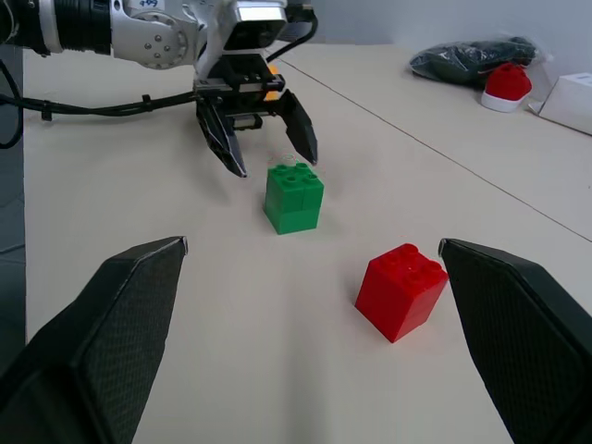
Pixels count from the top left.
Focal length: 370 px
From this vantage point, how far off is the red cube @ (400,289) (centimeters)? 18 cm
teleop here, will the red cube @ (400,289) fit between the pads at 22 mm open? no
